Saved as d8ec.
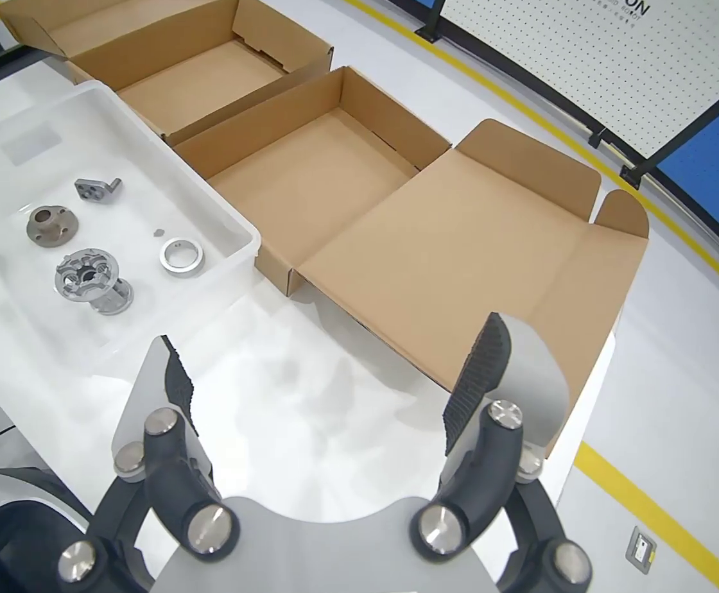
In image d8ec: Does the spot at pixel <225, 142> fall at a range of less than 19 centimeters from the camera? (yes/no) no
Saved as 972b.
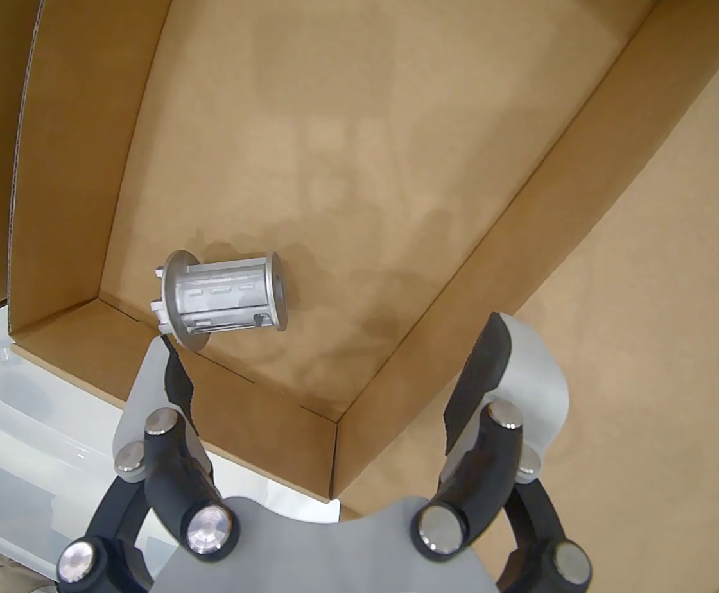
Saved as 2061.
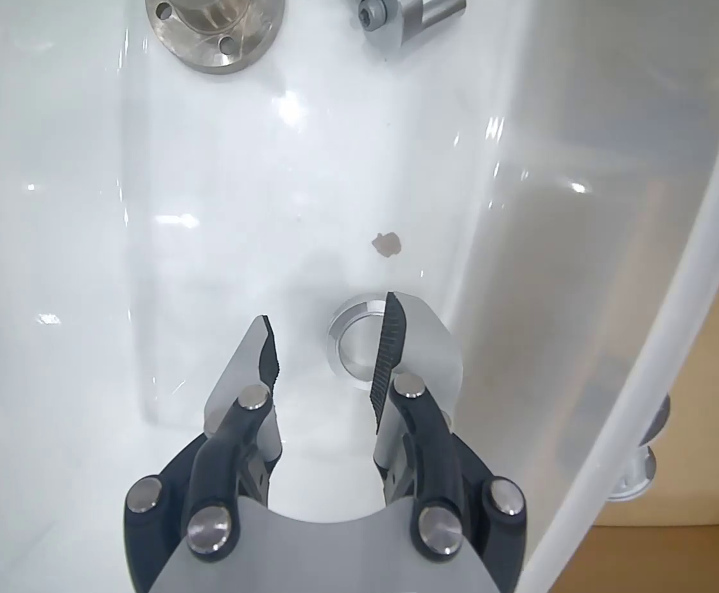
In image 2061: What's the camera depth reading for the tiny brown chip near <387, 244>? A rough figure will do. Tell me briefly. 16 centimeters.
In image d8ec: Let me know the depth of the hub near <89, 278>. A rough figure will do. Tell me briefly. 27 centimeters.
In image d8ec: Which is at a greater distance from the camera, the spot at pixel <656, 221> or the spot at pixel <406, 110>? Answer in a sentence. It would be the spot at pixel <656, 221>.
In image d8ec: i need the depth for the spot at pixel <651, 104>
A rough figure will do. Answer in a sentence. Its depth is about 138 centimeters.
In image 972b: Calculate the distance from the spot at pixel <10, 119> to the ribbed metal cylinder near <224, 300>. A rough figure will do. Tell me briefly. Looks like 12 centimeters.
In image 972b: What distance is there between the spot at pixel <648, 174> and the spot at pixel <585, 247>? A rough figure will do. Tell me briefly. Roughly 3 centimeters in a straight line.
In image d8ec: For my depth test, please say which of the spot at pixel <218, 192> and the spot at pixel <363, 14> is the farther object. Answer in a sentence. The spot at pixel <363, 14> is deeper.
